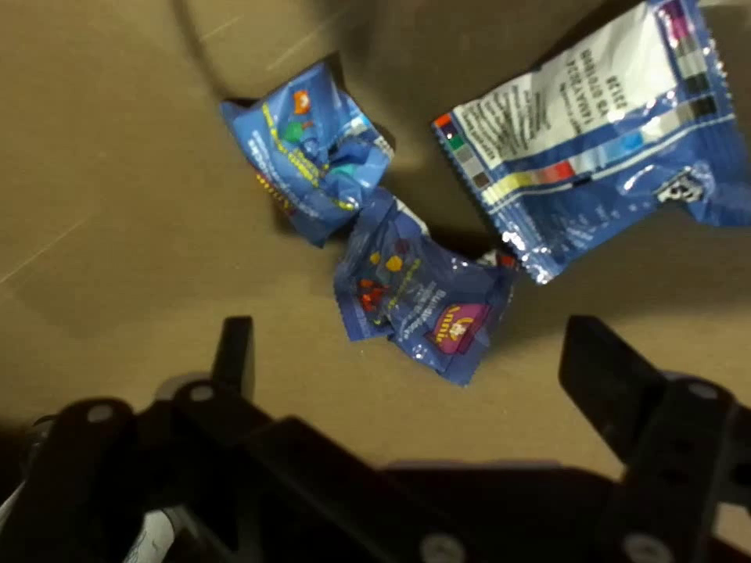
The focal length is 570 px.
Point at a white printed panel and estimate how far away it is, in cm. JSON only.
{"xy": [577, 92], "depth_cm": 16.3}
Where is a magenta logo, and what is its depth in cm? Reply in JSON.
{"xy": [458, 328], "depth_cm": 22.5}
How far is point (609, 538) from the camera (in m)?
0.071
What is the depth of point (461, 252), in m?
0.227
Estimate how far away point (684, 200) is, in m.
0.165
